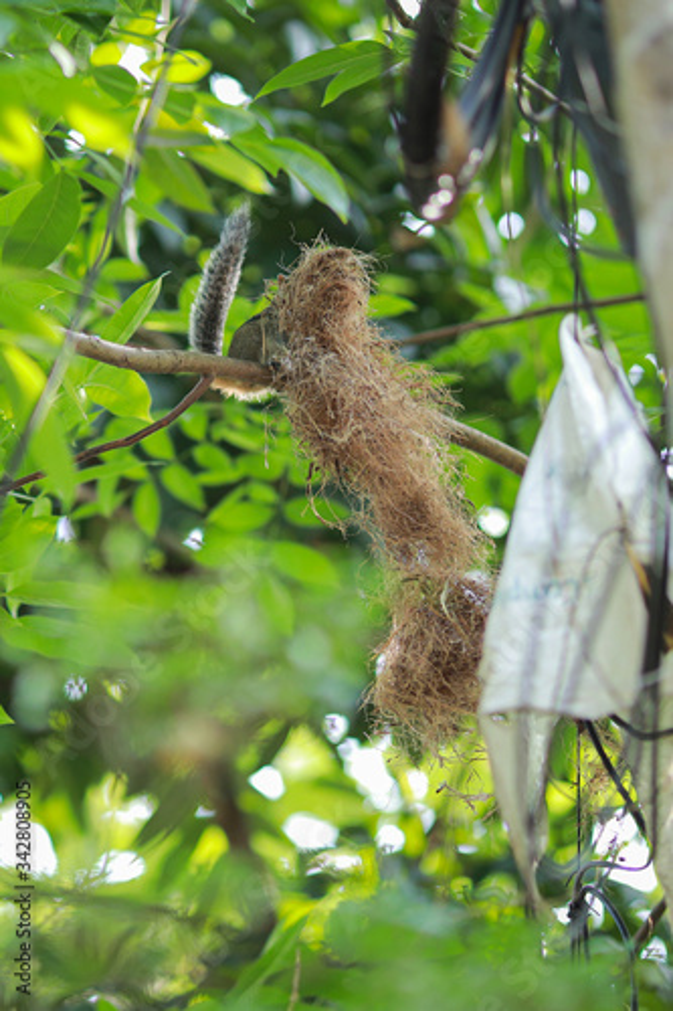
### Check whether the width of the squirrel nest at column 389, row 484 is under 0.09 m. (yes/no)
No

### What is the real-world size of the squirrel nest at column 389, row 484 at its longest in m? A rough figure will do.
0.5

### How far would I have to move to get from the squirrel nest at column 389, row 484 to the green leaf at column 324, row 65 in a straight line in m? A rough figure will do.
0.4

### What's the camera's distance to the green leaf at column 324, row 65 in m? A rough figure will do.
1.3

